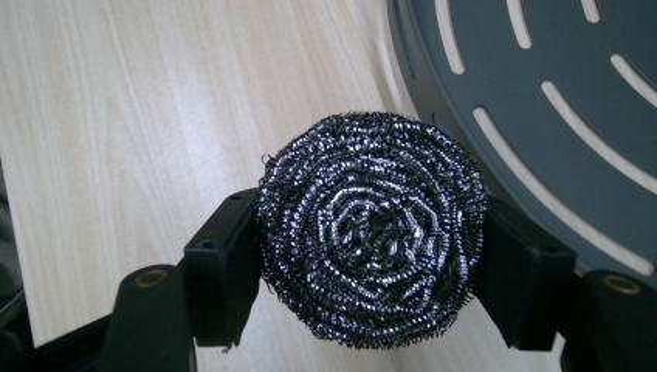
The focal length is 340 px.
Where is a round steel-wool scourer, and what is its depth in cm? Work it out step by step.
Pixel: (372, 197)
Edge pixels: (371, 113), (371, 346)
Apparent size = 346 − 113 = 233 px
True size ≈ 4.7 cm
Distance = focal length × true size ÷ apparent size = 340 × 4.7 ÷ 233 = 6.9 cm
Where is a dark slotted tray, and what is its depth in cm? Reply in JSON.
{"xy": [571, 165], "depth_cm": 17.5}
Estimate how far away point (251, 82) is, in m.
0.192
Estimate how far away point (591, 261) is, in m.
0.169
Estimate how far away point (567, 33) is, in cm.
18.5
